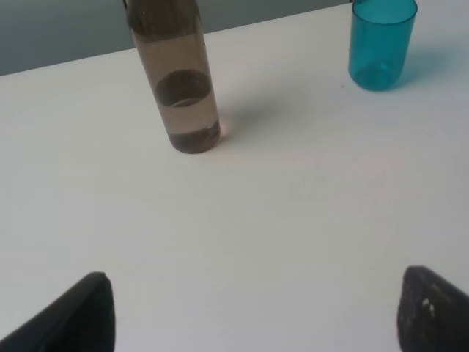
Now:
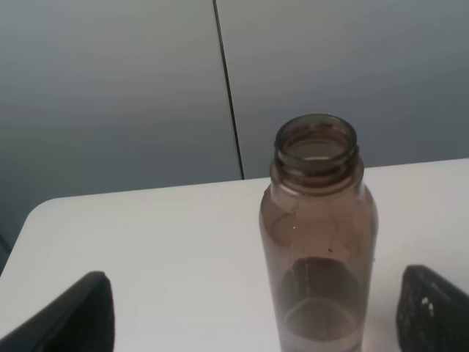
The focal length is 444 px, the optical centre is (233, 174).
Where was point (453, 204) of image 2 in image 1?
[287, 46]
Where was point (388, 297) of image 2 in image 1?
[240, 102]
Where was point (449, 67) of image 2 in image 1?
out of view
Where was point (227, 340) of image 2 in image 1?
[134, 139]
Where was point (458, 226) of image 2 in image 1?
[288, 58]
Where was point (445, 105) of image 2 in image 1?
out of view
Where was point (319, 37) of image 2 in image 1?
out of view
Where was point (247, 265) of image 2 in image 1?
[145, 99]
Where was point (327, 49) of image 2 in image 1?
out of view
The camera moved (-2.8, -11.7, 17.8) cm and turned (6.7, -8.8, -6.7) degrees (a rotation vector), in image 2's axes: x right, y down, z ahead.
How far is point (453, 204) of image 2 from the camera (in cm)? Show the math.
In image 1: (287, 46)
Lens distortion: small
With the camera's turn undone = (287, 46) rotated by (-6.7, 8.8, 6.7) degrees = (368, 109)
Parallax in y = 109 − 204 = -95 px
Pixels from centre = 109 − 174 = -65 px
Depth = (focal length × move down − pixels from centre × move ahead) / parallax = (444 × (-11.7) − (-65) × 17.8) / (-95) = (-5194.8 − (-1157)) / (-95) = -4037.8 / (-95) = 42.5 cm
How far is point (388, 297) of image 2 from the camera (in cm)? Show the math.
In image 1: (240, 102)
Lens distortion: small
With the camera's turn undone = (240, 102) rotated by (-6.7, 8.8, 6.7) degrees = (314, 159)
Parallax in y = 159 − 297 = -138 px
Pixels from centre = 159 − 174 = -15 px
Depth = (focal length × move down − pixels from centre × move ahead) / parallax = (444 × (-11.7) − (-15) × 17.8) / (-138) = (-5194.8 − (-267)) / (-138) = -4927.8 / (-138) = 35.7 cm
